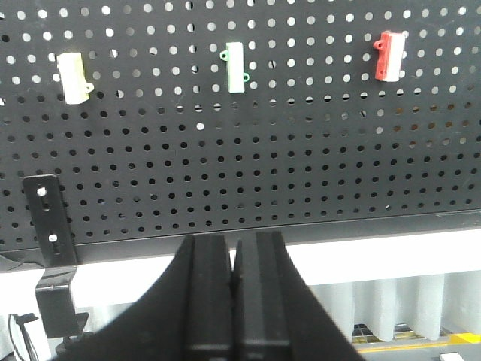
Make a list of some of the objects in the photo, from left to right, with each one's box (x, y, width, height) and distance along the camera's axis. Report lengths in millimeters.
black perforated metal panel: [0, 0, 481, 252], 318 mm
black metal bracket: [23, 174, 66, 164], 331 mm
yellow plastic clip: [57, 53, 37, 52], 289 mm
red plastic clip: [374, 32, 31, 50], 297 mm

